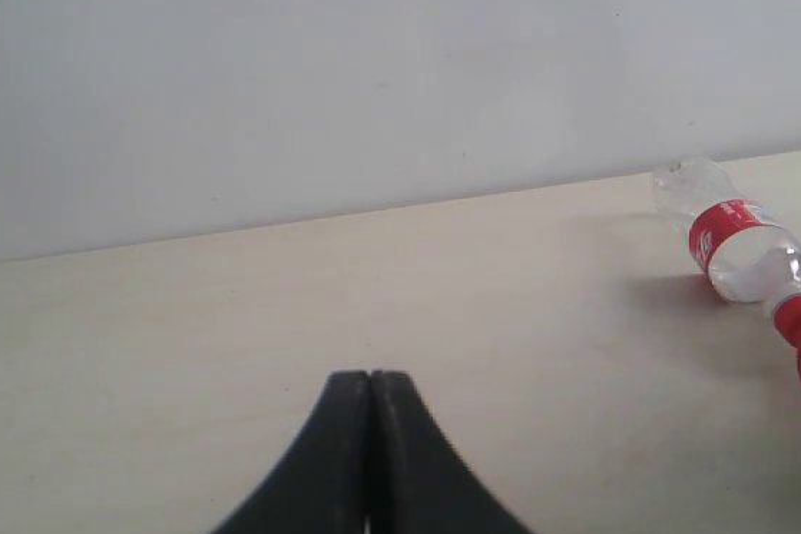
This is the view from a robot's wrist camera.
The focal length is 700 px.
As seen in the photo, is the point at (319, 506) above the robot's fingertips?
No.
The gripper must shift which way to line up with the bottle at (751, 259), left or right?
right
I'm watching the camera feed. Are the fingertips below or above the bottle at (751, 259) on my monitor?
In the image, the fingertips are below the bottle at (751, 259).
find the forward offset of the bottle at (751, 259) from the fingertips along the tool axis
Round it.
About 13 in, forward only.
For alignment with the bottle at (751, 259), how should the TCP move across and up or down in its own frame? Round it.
Shift 10 in right and 4 in down.
